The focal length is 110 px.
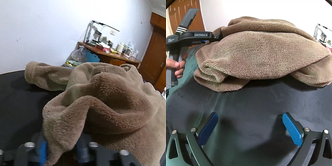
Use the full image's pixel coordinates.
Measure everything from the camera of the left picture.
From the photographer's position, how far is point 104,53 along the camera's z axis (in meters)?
1.43

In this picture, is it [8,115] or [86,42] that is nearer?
[8,115]

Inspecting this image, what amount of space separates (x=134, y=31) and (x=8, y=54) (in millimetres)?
2713

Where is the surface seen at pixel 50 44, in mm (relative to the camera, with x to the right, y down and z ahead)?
(-402, -518, 1303)

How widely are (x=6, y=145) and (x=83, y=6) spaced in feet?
5.39

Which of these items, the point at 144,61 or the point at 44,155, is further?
the point at 144,61

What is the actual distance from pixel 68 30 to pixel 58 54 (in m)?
0.37

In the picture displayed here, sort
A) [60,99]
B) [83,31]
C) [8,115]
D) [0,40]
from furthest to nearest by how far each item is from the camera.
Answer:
[83,31] > [0,40] > [8,115] > [60,99]

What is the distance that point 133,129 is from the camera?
94 mm

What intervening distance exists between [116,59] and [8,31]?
61.81 inches

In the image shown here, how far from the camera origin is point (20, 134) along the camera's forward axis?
0.20 meters

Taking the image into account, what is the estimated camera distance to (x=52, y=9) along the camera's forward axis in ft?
3.41

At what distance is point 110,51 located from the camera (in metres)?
1.65

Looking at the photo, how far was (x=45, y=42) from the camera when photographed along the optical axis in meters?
1.25

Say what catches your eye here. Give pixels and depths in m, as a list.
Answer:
- white wall (11, 31): 0.900 m
- fluffy light-brown fleece garment (111, 104): 0.110 m
- cluttered wooden desk (113, 55): 1.520 m

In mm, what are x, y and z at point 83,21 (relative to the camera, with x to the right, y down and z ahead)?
(57, -900, 1393)

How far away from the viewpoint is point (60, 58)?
1.52m

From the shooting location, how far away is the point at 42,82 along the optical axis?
1.060ft
